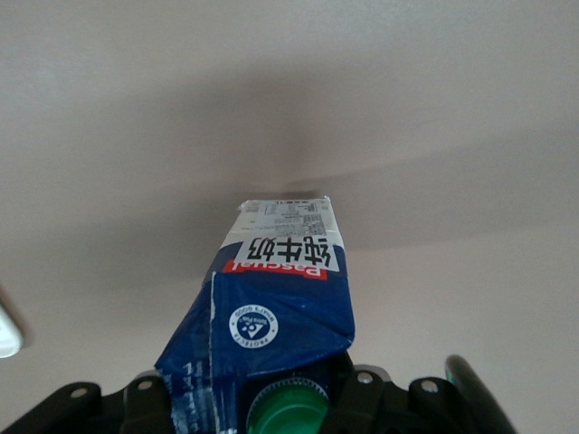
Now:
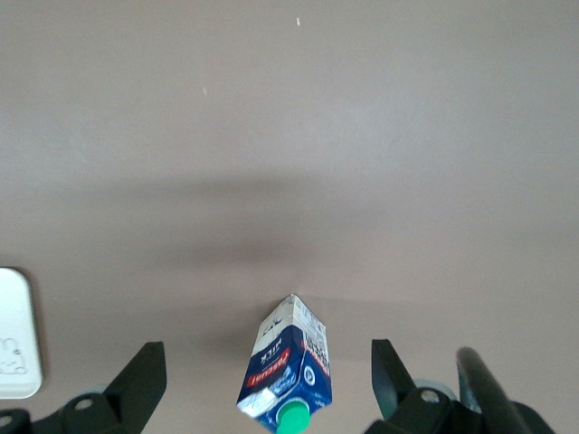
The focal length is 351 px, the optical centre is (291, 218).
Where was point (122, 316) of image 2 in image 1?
[77, 249]
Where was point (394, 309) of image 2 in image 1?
[493, 179]
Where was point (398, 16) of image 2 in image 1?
out of view
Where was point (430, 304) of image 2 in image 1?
[560, 160]
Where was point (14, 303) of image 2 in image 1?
out of view
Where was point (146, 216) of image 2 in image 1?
[46, 88]
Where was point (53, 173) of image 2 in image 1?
out of view
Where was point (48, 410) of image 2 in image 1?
[42, 365]
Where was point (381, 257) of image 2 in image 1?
[468, 86]
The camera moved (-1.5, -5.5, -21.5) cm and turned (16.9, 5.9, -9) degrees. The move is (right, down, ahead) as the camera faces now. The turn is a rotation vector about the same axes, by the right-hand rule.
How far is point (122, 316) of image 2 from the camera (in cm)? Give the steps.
Match in image 1: (77, 249)
Lens distortion: small
Corrected for the turn = (77, 249) rotated by (-16.9, -5.9, 9) degrees = (-3, 323)
Shift in x = -3 − 122 = -125 px
Pixels from centre = -3 − 291 = -294 px
Depth = (focal length × move right − pixels from centre × move ahead) ÷ shift = (351 × (-1.5) − (-294) × (-21.5)) ÷ (-125) = (-526.5 − 6321) ÷ (-125) = -6847.5 ÷ (-125) = 54.8 cm
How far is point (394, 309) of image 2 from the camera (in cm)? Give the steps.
Match in image 1: (493, 179)
Lens distortion: small
Corrected for the turn = (493, 179) rotated by (-16.9, -5.9, 9) degrees = (447, 311)
Shift in x = 447 − 394 = 53 px
Pixels from centre = 447 − 291 = 156 px
Depth = (focal length × move right − pixels from centre × move ahead) ÷ shift = (351 × (-1.5) − 156 × (-21.5)) ÷ 53 = (-526.5 − (-3354)) ÷ 53 = 2827.5 ÷ 53 = 53.3 cm
